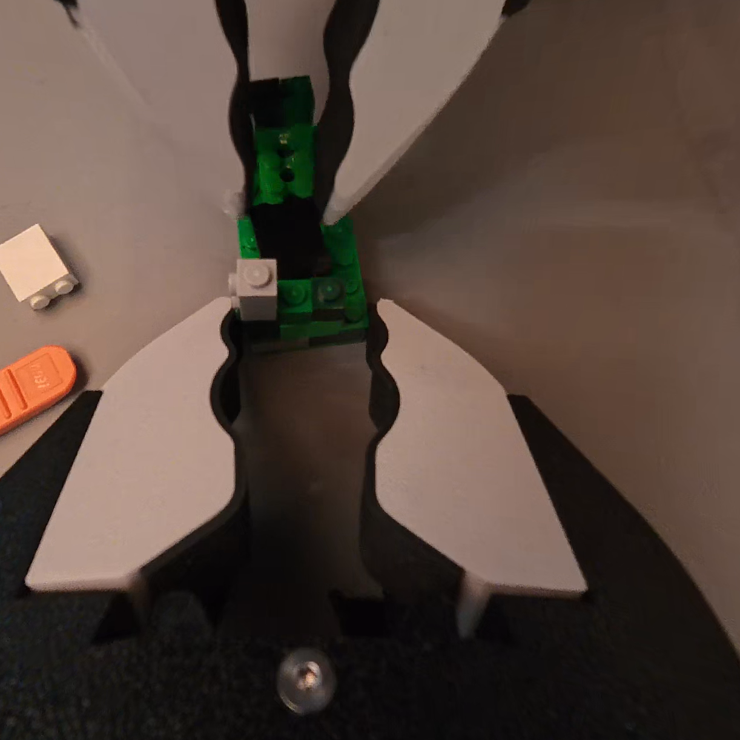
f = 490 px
0.08m — is point (697, 285) closer than that to the camera?
=> No.
how far is point (422, 16) from point (691, 211) in real life
Answer in meters. No need to be exact. Leave out the unit.
=> 0.13
Check which of point (422, 16) and point (292, 321) is farther from the camera.
=> point (292, 321)
In three-dimensional space, how far apart are point (612, 658) and point (426, 3)? Answer in meters. No need to be exact. Leave out the unit.
=> 0.09
Of point (612, 658) and point (691, 211), which lies nearer to the camera?
=> point (612, 658)
how far away is point (597, 474) from point (292, 321)
Answer in meters. No need to be exact. Leave out the unit.
=> 0.07
Say the depth of point (426, 3). Answer in meters. No need to be exact. Leave out the unit.
=> 0.07
I'd like the distance from the camera to point (597, 474). Answer in meters. No need to be exact. Leave out the unit.
=> 0.08
